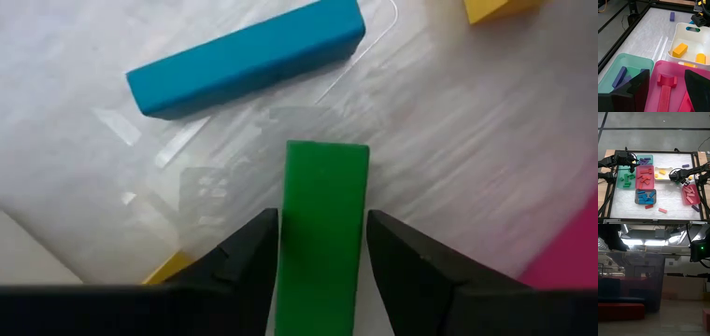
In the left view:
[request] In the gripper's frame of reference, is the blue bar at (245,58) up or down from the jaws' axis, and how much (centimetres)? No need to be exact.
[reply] up: 5
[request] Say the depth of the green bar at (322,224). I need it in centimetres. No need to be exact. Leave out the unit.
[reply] 9
